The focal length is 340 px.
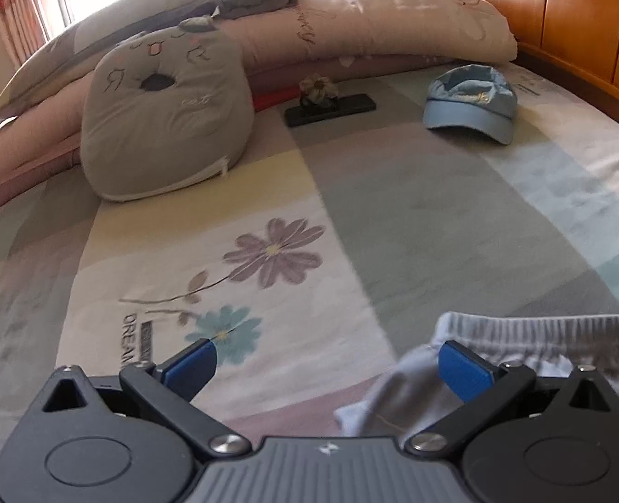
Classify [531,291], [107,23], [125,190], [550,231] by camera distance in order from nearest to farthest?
[531,291], [550,231], [125,190], [107,23]

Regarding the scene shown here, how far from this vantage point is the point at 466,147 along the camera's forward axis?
457 mm

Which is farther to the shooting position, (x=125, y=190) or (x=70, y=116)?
(x=70, y=116)

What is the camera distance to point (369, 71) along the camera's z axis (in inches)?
27.78

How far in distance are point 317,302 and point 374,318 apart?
5.5 cm

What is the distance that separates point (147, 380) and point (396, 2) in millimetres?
863

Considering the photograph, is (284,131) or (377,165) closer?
(377,165)

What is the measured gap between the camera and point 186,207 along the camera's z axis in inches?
17.76

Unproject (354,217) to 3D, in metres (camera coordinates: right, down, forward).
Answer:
(0.050, -0.039, 0.384)

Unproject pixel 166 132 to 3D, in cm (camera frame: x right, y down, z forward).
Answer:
(-21.6, -17.9, 46.0)

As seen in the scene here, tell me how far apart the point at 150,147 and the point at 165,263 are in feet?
0.651

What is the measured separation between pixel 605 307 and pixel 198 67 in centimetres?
64.4

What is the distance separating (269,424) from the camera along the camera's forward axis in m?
0.236

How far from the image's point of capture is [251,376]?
269mm

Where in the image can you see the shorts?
(561,347)

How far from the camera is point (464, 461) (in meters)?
0.050

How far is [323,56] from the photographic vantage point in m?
0.645

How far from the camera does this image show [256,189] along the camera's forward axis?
45.2 cm
